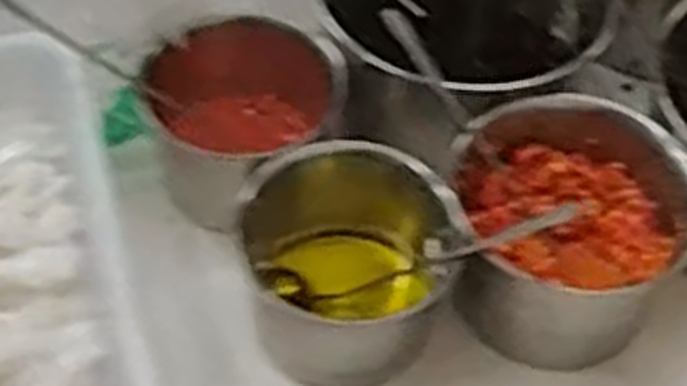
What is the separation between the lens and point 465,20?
1.016m

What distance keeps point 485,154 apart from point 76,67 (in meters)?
0.286

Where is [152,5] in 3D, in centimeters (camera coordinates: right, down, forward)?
(-12.6, -12.4, 80.8)

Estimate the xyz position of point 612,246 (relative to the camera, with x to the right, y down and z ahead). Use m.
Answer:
(0.179, 0.036, 0.807)

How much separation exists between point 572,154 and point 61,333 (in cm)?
35.9

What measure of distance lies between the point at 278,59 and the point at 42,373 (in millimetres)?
296

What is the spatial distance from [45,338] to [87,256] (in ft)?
0.176

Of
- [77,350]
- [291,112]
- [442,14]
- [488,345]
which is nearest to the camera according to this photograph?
[77,350]

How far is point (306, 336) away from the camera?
2.515 feet

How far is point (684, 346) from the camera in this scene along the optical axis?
0.822 meters

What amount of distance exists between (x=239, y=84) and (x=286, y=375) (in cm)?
22.4

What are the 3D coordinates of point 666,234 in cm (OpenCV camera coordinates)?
(21.4, 2.8, 80.3)

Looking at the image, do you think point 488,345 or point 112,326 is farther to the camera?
point 488,345

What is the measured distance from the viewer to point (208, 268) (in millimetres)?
850

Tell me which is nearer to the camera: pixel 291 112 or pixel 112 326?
pixel 112 326

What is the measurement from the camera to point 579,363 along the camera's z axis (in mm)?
797

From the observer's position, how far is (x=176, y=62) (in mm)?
848

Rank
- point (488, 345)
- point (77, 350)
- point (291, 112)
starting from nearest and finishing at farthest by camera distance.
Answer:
point (77, 350)
point (488, 345)
point (291, 112)

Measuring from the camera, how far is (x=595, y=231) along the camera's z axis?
32.01 inches

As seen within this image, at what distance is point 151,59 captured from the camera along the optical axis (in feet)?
2.747

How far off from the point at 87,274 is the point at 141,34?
18.1 centimetres

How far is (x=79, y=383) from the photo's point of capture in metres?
0.703

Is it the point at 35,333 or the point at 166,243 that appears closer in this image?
the point at 35,333
